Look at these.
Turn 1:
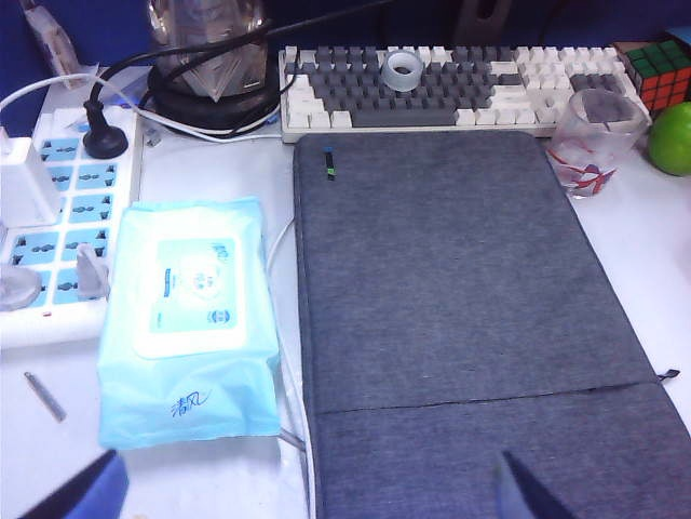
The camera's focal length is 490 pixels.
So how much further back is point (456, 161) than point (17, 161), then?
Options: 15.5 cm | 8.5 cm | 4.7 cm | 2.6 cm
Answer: 15.5 cm
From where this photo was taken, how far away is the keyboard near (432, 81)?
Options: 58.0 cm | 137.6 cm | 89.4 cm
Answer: 58.0 cm
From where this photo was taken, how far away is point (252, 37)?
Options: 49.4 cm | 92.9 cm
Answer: 49.4 cm
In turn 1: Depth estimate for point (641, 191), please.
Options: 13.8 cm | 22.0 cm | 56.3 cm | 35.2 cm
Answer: 56.3 cm
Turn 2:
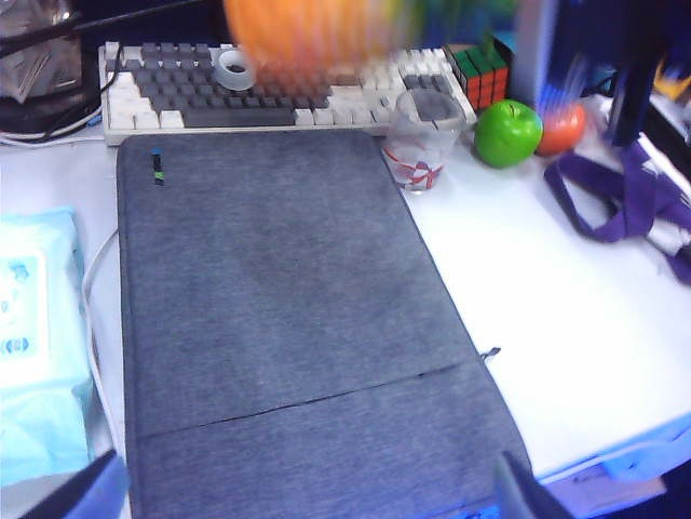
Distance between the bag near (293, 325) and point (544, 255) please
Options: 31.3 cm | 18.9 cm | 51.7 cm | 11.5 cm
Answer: 31.3 cm
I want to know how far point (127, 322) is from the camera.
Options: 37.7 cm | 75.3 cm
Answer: 37.7 cm
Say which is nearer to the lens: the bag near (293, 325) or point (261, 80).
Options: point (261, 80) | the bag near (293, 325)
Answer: the bag near (293, 325)
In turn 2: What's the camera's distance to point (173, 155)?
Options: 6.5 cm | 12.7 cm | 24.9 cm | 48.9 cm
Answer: 48.9 cm
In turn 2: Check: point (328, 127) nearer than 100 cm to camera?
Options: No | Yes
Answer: Yes
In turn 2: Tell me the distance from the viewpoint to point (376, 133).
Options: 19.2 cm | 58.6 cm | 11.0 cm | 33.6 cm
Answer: 58.6 cm
